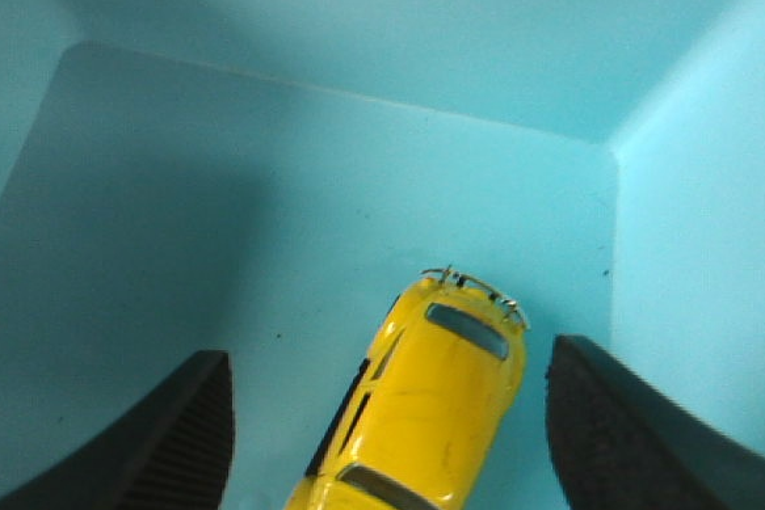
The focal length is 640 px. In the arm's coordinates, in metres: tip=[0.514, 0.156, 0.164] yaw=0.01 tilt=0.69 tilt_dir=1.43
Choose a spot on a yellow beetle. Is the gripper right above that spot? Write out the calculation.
Yellow beetle: at (427, 421)
Going straight down, the gripper lands at: (366, 419)
Offset right in the image ≈ 0.017 m
Offset up in the image ≈ 0.000 m
Image right, in the arm's axes = (cos(yaw), sin(yaw)) = (cos(0.01), sin(0.01)) = (1.000, 0.010)
Image up, in the arm's axes = (-sin(yaw), cos(yaw)) = (-0.010, 1.000)
Move = offset right × image right + offset up × image up = 0.017 × (1.000, 0.010) + 0.000 × (-0.010, 1.000) = (0.017, 0.000) m
Target = tip + move = (0.514, 0.156) + (0.017, 0.000) = (0.531, 0.156) m
Length of the move = √(0.017² + 0.000²) = 0.017 m
Lined up (within 0.02 m)? 0.017 < 0.02, so yes
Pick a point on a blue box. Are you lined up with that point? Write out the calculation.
Blue box: at (290, 171)
Going straight down, the gripper lands at: (366, 419)
Offset right in the image ≈ -0.028 m
Offset up in the image ≈ 0.087 m
Image right, in the arm's axes = (cos(yaw), sin(yaw)) = (cos(0.01), sin(0.01)) = (1.000, 0.010)
Image up, in the arm's axes = (-sin(yaw), cos(yaw)) = (-0.010, 1.000)
Move = offset right × image right + offset up × image up = -0.028 × (1.000, 0.010) + 0.087 × (-0.010, 1.000) = (-0.029, 0.087) m
Target = tip + move = (0.514, 0.156) + (-0.029, 0.087) = (0.485, 0.243) m
Length of the move = √((-0.029)² + 0.087²) = 0.092 m
Lined up (within 0.02 m)? 0.092 ≥ 0.02, so no
